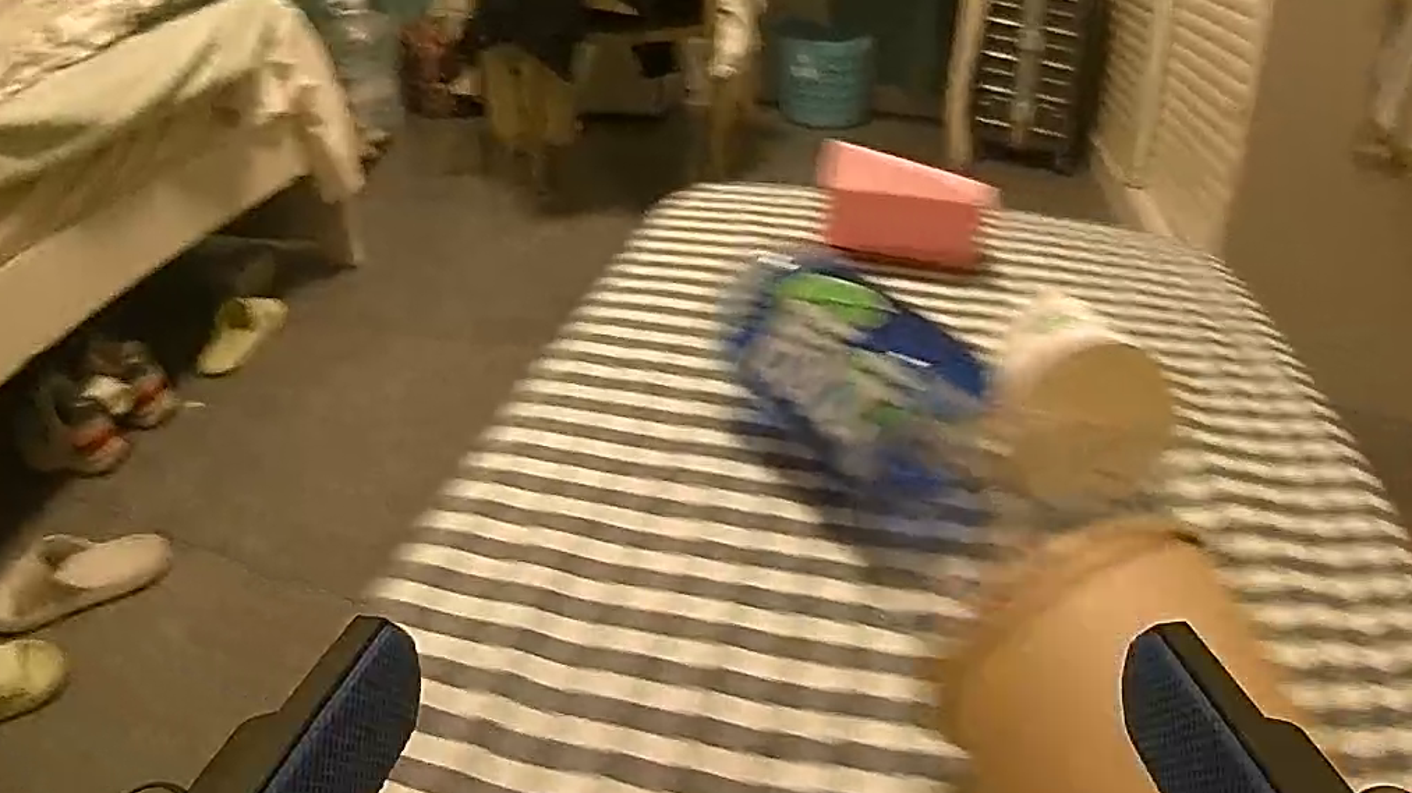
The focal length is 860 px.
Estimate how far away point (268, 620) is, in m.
0.848
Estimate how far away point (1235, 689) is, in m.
0.087
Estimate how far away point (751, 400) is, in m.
0.369
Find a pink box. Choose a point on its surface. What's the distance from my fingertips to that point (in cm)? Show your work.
Where the fingertips would meet: at (768, 605), depth ≈ 13.1 cm
Pink box: at (889, 205), depth ≈ 47.5 cm
Forward = object depth - fingertip depth = 47.5 - 13.1 = 34.4 cm
Right of the fingertips ≈ 6.8 cm
Down from the fingertips ≈ -13.4 cm
Total distance = sqrt(forward^2 + right^2 + down^2) = sqrt(34.4^2 + 6.8^2 + (-13.4)^2) = 37.5 cm
